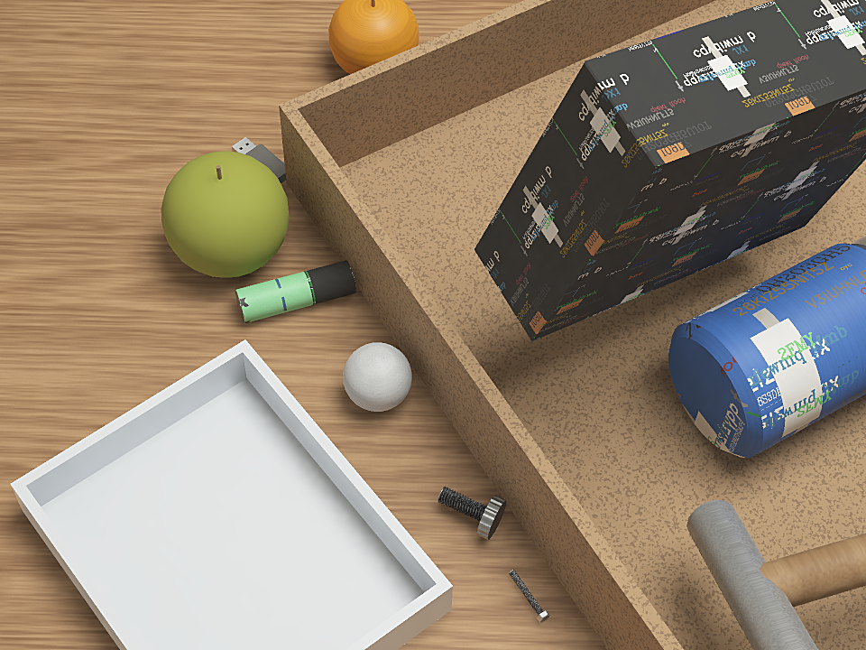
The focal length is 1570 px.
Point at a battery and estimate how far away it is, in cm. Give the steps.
Pixel: (295, 291)
Edges: (239, 306), (353, 276)
Span in pixels = √((353 − 239)² + (306 − 276)²) = 118 px
Real span ≈ 7.1 cm
Depth = focal length × real span / span in pixels = 1570 × 7.1 / 118 = 94.5 cm
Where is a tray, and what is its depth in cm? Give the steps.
Pixel: (230, 525)
Edges: (108, 633), (349, 464)
Span in pixels = √((349 − 108)² + (633 − 464)²) = 294 px
Real span ≈ 15.5 cm
Depth = focal length × real span / span in pixels = 1570 × 15.5 / 294 = 82.8 cm
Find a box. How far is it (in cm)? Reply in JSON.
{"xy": [682, 158], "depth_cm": 70.4}
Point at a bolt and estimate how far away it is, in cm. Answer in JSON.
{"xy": [529, 597], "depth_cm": 84.6}
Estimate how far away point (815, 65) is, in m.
0.756
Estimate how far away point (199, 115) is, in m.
1.035
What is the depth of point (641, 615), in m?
0.766
